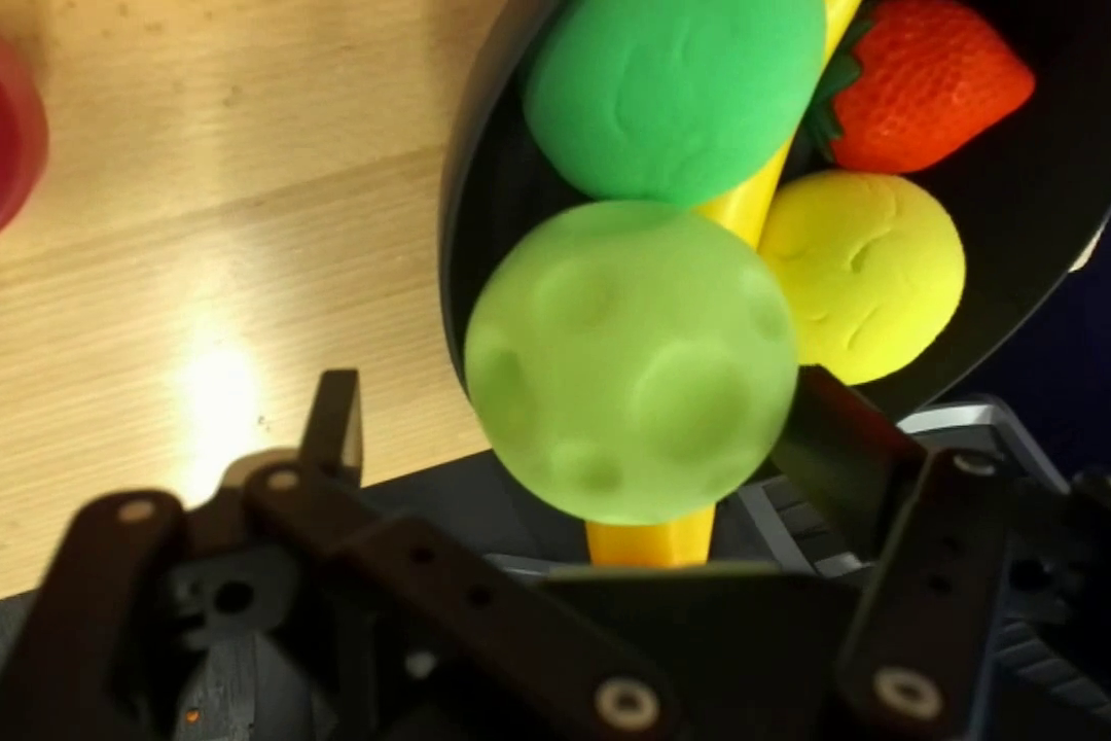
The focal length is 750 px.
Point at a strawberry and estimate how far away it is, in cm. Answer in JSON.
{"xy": [927, 78], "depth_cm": 17.4}
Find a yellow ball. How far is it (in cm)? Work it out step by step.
Pixel: (858, 243)
Edges: (832, 170), (903, 366)
Apparent size = sqrt((903 - 832)^2 + (366 - 170)^2) = 208 px
Actual size: about 5.3 cm
Depth = focal length * actual size / apparent size = 750 * 5.3 / 208 = 19.1 cm
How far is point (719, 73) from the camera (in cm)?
13.3
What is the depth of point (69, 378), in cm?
22.3
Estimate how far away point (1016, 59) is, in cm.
17.7
